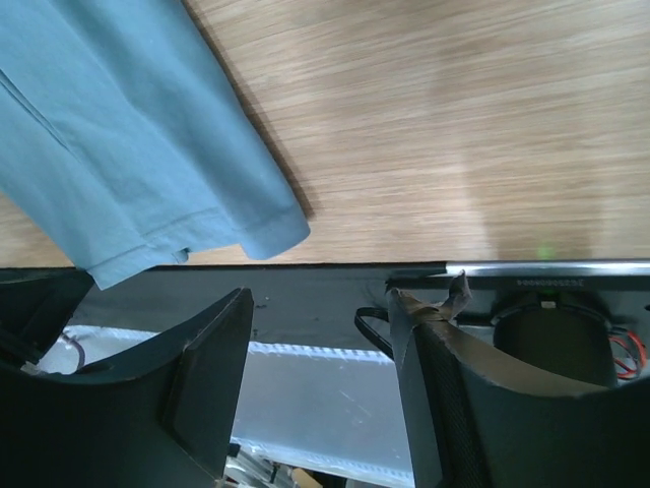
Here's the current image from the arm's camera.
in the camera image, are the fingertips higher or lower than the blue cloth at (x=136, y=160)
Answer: lower
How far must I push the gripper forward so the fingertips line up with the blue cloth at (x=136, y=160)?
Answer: about 11.4 cm
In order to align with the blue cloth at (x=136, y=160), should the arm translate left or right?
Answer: left
